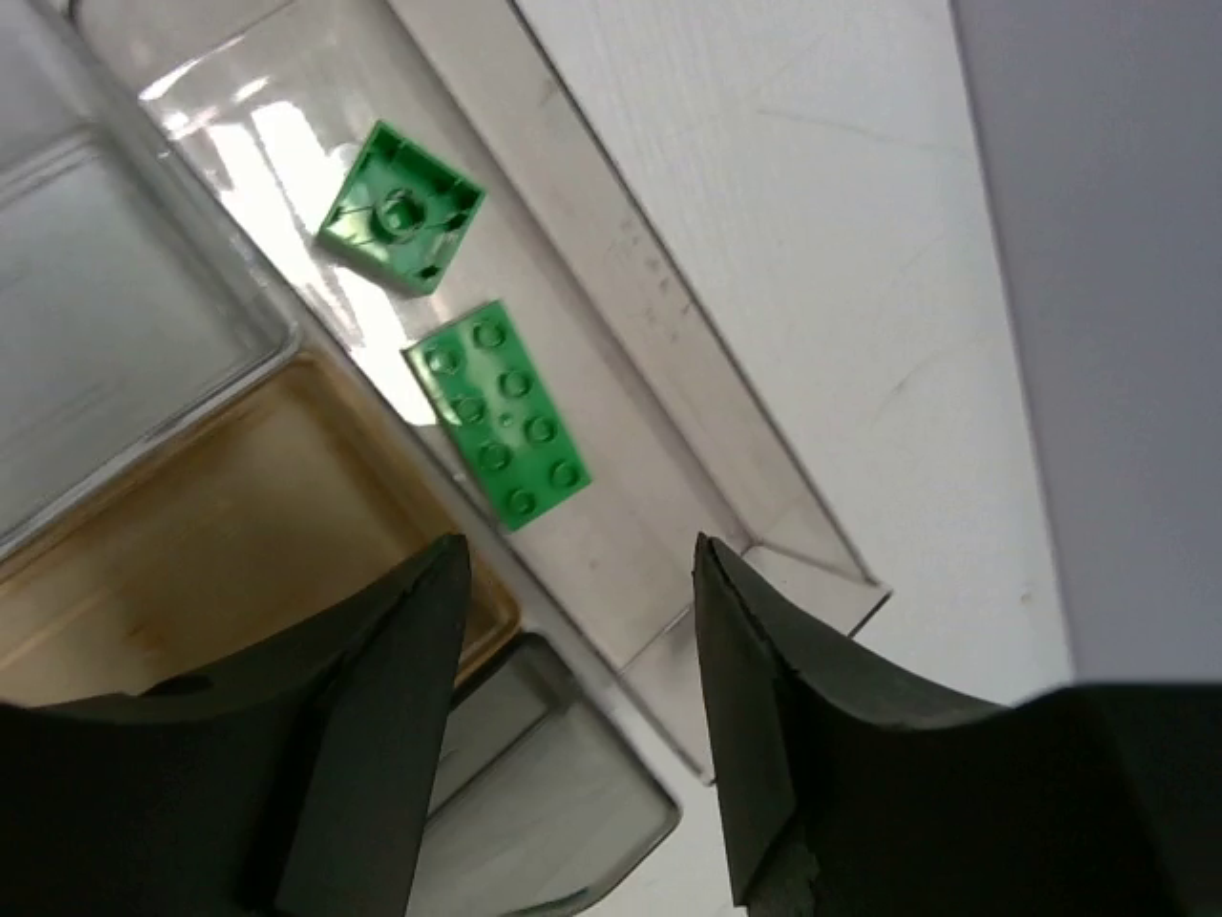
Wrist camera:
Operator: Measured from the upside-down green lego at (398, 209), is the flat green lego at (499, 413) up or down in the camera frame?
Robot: Down
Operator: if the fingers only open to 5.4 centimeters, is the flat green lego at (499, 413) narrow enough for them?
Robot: Yes
